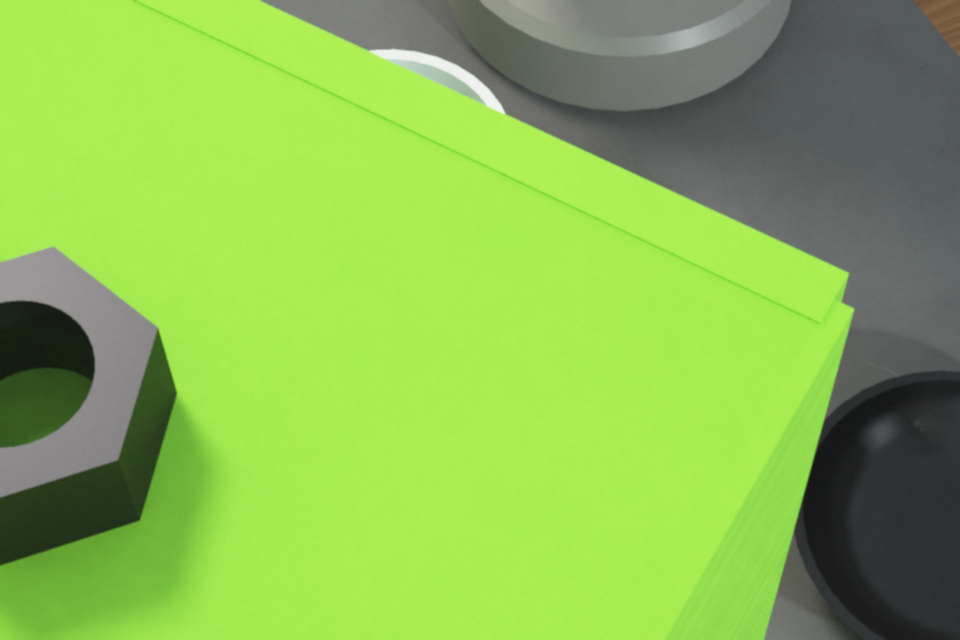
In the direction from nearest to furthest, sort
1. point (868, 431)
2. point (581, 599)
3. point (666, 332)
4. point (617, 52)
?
point (581, 599), point (666, 332), point (868, 431), point (617, 52)

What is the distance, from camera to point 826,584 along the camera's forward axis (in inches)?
21.28

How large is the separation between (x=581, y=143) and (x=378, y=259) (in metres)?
0.312

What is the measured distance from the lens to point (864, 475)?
1.879 ft

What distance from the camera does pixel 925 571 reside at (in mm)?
559

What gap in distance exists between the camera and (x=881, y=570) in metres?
0.560

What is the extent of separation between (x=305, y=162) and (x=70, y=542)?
0.076 metres

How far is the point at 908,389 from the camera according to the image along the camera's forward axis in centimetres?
57.2

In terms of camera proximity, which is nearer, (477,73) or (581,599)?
(581,599)

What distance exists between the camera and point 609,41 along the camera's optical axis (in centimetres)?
61.6

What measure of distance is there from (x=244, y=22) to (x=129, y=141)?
0.031 m

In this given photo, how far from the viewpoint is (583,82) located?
63.0 cm

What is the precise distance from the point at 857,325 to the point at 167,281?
12.44 inches

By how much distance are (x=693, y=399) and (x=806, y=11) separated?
14.53 inches

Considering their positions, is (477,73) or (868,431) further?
(477,73)

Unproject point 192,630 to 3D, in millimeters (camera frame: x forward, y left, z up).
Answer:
(301, 42, -45)

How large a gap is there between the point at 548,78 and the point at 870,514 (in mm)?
168

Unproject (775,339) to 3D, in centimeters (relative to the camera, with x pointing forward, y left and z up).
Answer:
(32.5, -4.7, -0.3)

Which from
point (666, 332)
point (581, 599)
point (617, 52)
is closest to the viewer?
point (581, 599)

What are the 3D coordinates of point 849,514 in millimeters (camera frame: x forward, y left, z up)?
(568, -102, -53)

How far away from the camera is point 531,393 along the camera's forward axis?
321 millimetres

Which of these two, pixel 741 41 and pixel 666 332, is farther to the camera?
pixel 741 41

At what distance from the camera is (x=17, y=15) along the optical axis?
36.1 centimetres
